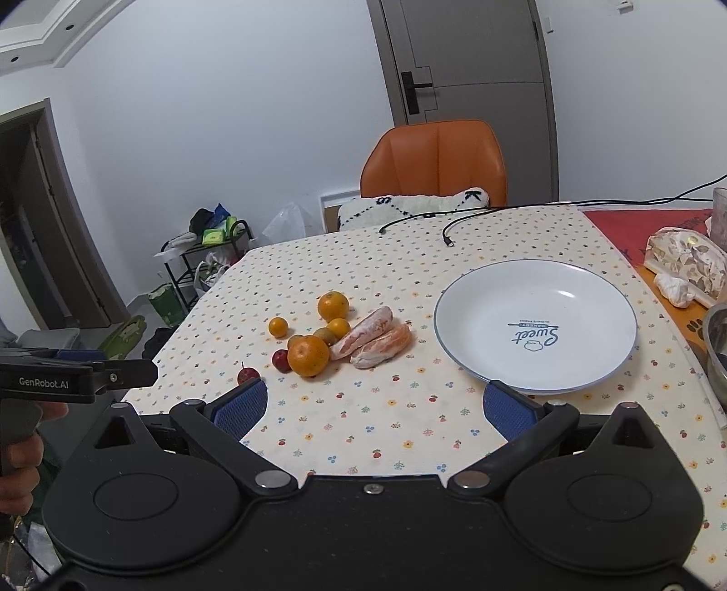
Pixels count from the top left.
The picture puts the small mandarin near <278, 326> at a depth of 41 cm.
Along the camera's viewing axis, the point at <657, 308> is 30 cm out.
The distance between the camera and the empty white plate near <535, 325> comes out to 33 cm.
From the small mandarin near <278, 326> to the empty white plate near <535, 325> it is 30 cm.
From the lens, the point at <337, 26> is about 134 cm away.
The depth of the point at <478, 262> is 47 cm.
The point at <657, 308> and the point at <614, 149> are 110 cm apart.
